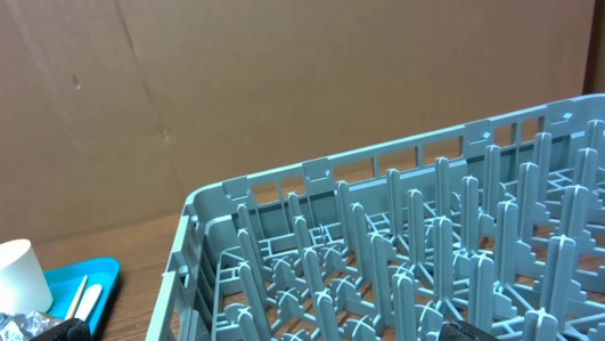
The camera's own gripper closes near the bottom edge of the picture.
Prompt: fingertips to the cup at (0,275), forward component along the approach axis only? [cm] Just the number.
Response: 24.7

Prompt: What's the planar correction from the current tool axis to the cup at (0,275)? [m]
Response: left: 0.281, down: 0.159

